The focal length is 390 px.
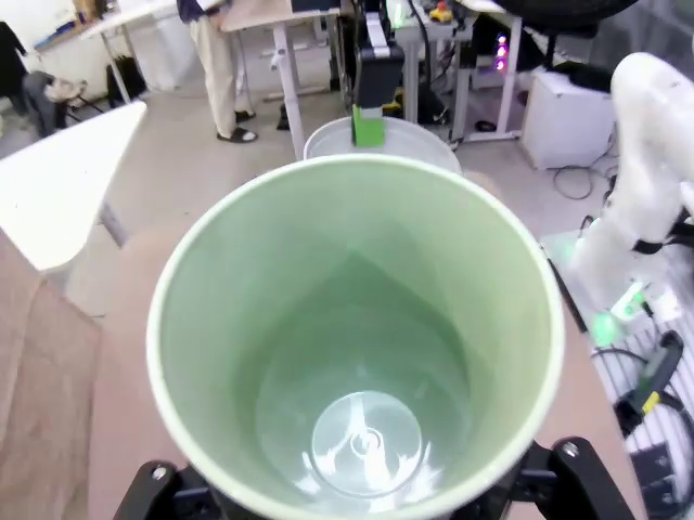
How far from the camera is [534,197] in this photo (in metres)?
1.839

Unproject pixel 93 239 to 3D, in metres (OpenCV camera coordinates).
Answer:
(-1.477, -0.154, 1.972)

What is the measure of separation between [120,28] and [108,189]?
114.37 inches

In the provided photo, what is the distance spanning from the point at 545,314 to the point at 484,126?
2.484 metres

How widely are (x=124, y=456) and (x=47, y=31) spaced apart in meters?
4.987

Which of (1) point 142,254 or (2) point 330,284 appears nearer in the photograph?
(2) point 330,284

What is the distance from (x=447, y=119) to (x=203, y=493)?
2.201 metres

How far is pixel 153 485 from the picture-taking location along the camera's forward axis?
0.080 m

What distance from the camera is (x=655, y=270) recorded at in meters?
0.508

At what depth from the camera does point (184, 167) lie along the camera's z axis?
229.8cm

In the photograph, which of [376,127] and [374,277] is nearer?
[374,277]

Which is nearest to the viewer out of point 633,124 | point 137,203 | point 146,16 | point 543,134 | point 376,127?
point 376,127

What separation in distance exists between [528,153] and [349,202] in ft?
7.418

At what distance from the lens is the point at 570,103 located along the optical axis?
5.333 feet

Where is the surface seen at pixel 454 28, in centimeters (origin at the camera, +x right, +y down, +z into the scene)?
(51.1, -111.6, 156.3)

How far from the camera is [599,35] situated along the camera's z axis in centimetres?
260.8

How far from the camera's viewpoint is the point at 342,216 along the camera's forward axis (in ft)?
0.415

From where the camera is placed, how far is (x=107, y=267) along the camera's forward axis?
1830mm

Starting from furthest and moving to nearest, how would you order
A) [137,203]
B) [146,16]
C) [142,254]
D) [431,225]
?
[146,16] → [137,203] → [142,254] → [431,225]

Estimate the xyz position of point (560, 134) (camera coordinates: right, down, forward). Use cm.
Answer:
(113.7, -69.8, 179.3)

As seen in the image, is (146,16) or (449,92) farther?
(146,16)

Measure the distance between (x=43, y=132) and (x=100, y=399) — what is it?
3394 mm

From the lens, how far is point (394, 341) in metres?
0.159
